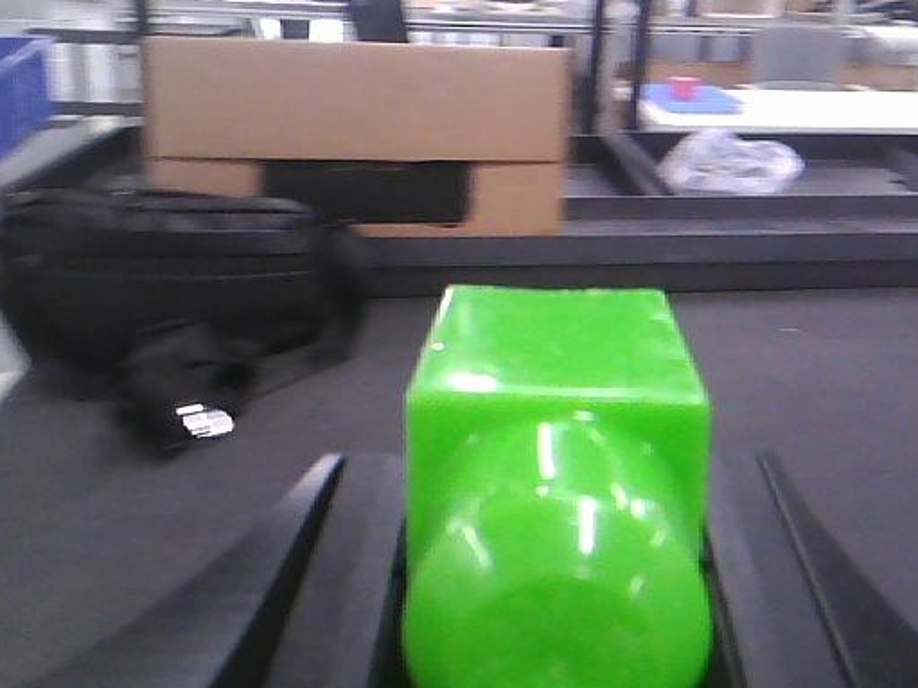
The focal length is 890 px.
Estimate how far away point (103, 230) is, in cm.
80.6
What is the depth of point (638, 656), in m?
0.084
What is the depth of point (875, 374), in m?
0.905
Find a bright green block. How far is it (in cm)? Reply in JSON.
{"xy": [559, 405], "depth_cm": 9.5}
